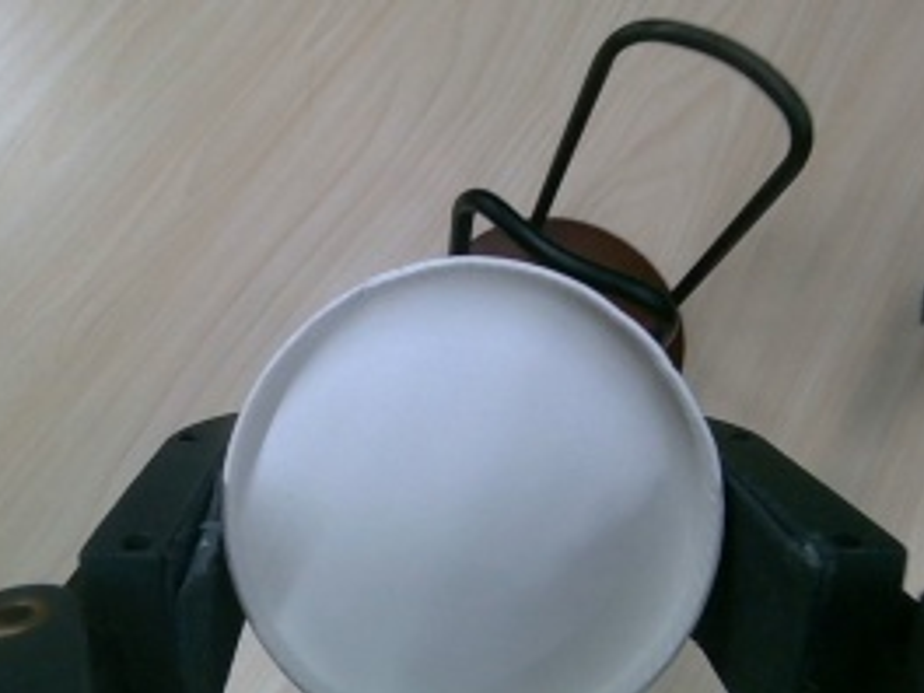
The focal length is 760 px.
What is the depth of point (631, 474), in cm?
8.3
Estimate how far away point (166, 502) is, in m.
0.079
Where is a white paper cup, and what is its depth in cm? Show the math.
Pixel: (474, 502)
Endpoints: (276, 655), (668, 361)
Size in pixels = sqrt((668 - 276)^2 + (655 - 361)^2) = 490 px
True size: about 5.3 cm
Distance = focal length * true size / size in pixels = 760 * 5.3 / 490 = 8.2 cm
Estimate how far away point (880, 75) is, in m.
0.370
